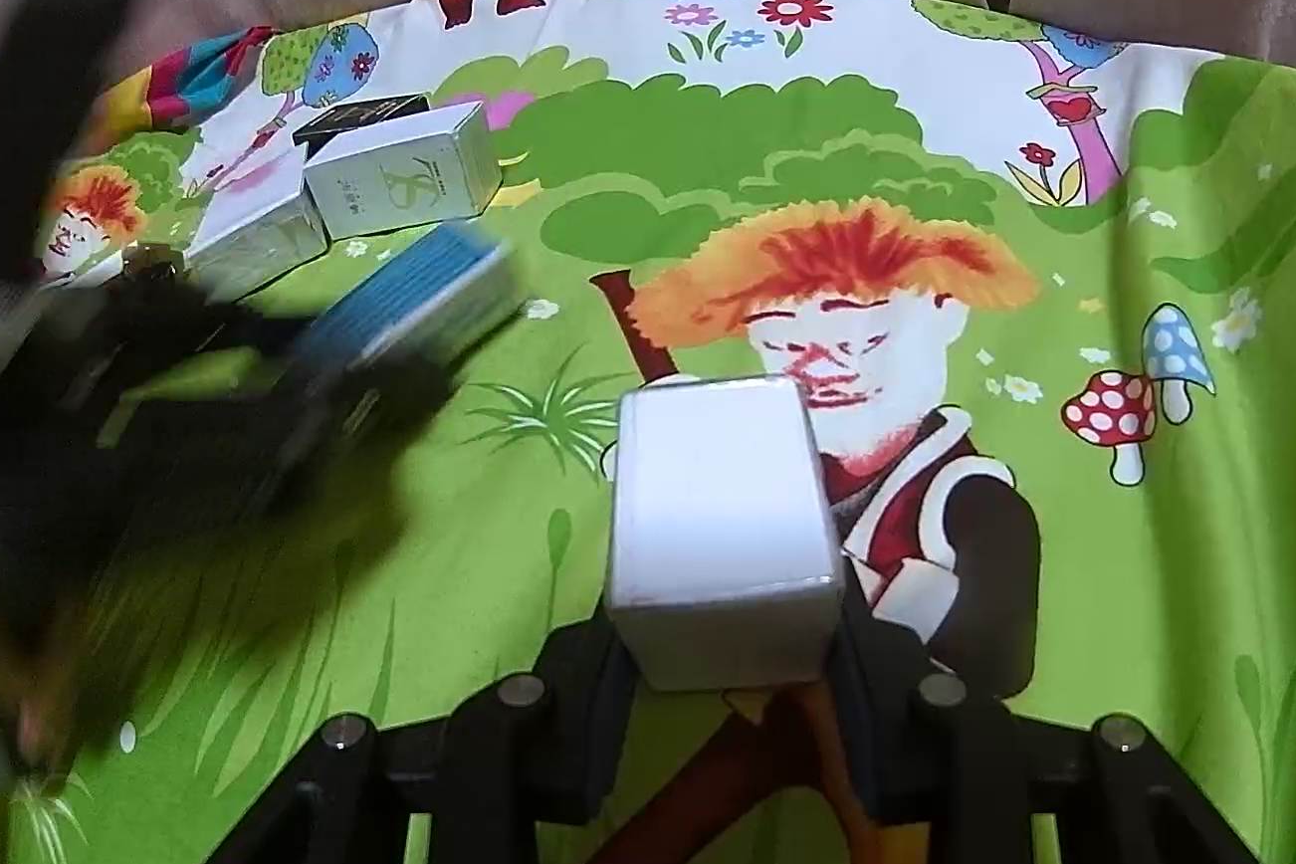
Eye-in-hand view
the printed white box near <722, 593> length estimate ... 55 millimeters.
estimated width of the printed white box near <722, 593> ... 33 millimeters.
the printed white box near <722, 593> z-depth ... 83 millimeters.
